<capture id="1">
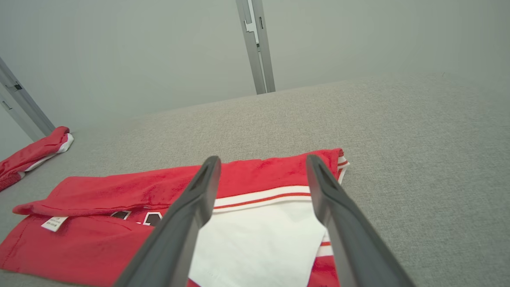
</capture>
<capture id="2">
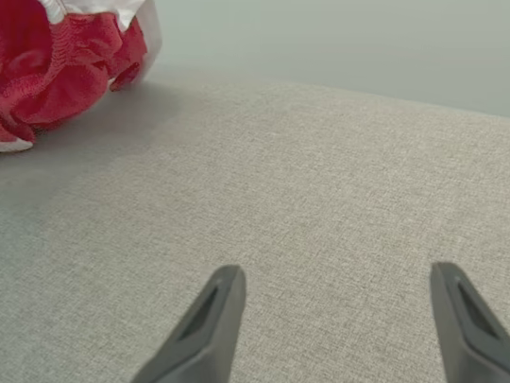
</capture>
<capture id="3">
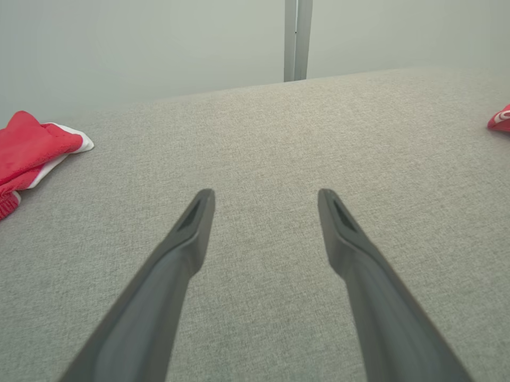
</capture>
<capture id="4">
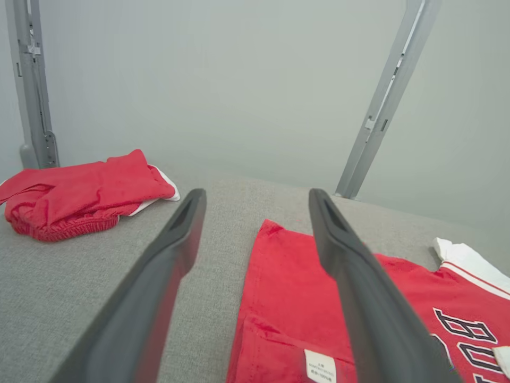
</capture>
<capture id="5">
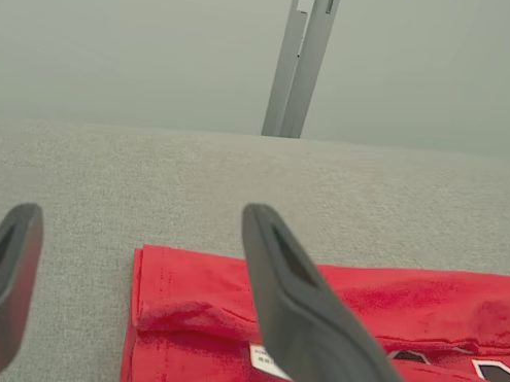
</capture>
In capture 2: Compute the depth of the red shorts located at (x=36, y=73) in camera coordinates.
Roughly 16.4 inches
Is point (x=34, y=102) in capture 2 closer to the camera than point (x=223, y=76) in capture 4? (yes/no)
Yes
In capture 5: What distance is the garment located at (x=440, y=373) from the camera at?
Roughly 11.5 inches
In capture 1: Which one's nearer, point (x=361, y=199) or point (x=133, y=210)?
Point (x=361, y=199)
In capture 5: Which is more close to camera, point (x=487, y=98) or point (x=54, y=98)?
Point (x=54, y=98)
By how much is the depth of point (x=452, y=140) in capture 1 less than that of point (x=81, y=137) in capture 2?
7.5 inches
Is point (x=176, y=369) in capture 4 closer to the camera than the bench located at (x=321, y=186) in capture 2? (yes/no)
Yes
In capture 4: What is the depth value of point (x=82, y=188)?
Roughly 13.0 inches
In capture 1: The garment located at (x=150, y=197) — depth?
Roughly 10.7 inches
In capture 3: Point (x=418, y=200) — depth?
Roughly 9.0 inches
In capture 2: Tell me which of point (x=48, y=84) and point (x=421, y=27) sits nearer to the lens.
Point (x=48, y=84)
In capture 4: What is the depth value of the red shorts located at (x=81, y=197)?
Roughly 12.2 inches
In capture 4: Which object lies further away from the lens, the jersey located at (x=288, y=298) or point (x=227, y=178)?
Point (x=227, y=178)
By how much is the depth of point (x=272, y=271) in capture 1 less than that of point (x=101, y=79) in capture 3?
18.3 inches
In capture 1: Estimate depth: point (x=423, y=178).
Roughly 9.1 inches
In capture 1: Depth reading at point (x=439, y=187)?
Roughly 8.6 inches
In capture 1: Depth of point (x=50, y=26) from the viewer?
Roughly 28.7 inches
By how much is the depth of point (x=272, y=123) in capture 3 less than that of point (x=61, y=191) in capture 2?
2.3 inches
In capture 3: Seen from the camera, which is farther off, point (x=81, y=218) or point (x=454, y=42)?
Point (x=454, y=42)
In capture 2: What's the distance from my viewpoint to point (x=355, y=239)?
Roughly 11.1 inches
